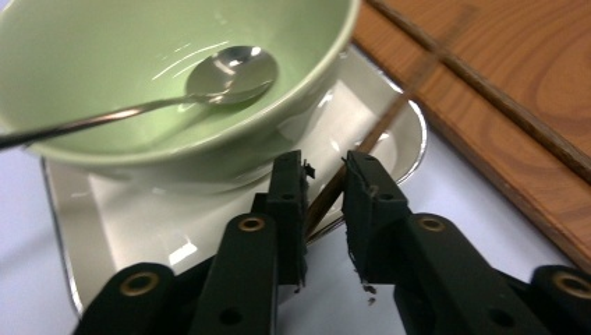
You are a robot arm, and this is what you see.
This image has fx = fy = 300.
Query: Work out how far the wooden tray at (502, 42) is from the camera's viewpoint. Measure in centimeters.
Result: About 16.1cm from the camera.
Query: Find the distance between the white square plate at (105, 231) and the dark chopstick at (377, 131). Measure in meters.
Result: Just about 0.132m.
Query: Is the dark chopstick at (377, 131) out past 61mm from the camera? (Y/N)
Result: Y
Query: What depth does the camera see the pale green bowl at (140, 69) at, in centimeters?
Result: 14.3cm, roughly.
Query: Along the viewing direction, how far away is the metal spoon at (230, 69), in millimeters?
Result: 146mm, roughly.
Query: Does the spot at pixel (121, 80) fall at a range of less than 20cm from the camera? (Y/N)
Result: Y
